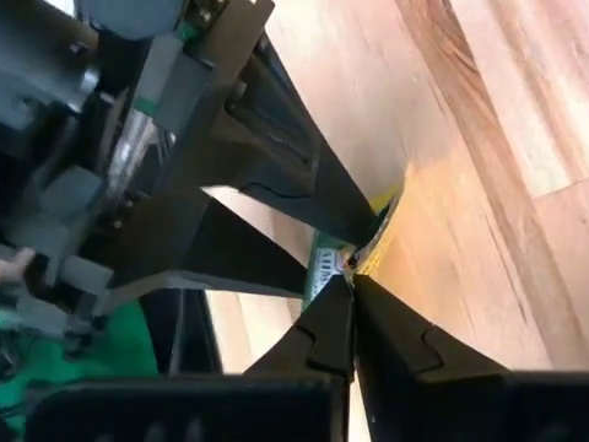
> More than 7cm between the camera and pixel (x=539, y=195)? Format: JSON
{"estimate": true}
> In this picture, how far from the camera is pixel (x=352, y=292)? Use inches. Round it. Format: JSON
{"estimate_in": 4}
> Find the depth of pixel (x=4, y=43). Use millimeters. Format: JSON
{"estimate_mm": 83}
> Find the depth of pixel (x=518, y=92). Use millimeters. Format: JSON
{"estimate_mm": 170}
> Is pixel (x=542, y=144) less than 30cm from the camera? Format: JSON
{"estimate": true}
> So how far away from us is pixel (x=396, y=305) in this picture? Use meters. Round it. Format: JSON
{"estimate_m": 0.08}
